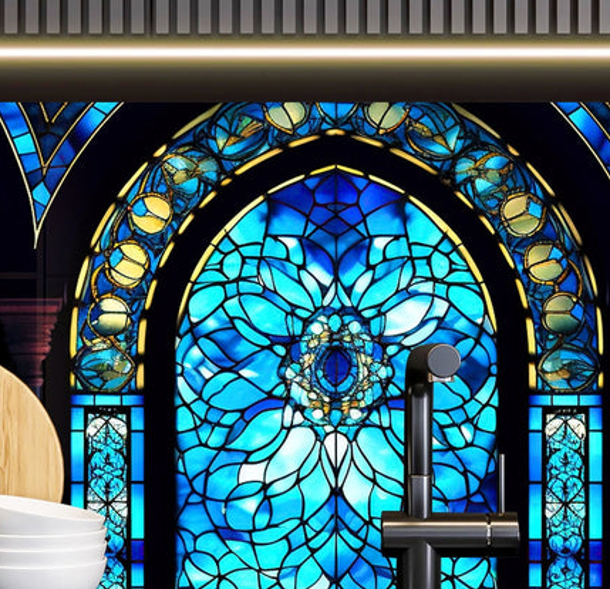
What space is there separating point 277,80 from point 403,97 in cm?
20

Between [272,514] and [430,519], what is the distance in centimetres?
31

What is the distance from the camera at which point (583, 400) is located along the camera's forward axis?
6.09 ft

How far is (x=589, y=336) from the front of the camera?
6.13ft

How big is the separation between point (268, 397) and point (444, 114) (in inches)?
20.9

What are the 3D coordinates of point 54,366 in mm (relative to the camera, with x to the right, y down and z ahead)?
(-391, 112, 1822)

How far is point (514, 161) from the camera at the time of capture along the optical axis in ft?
6.23

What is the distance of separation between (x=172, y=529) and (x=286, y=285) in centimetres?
43

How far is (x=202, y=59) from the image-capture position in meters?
1.51

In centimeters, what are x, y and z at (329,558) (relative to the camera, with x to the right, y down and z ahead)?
(4, 42, 186)

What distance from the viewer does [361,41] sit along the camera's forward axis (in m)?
1.45

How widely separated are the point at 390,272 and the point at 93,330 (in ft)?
1.57

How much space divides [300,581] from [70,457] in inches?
16.2

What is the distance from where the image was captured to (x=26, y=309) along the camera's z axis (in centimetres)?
182

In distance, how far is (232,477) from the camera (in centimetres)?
185

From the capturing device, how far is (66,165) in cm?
186

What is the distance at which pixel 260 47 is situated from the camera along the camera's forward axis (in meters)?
1.47

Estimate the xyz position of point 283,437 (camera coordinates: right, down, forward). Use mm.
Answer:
(-34, 227, 1860)
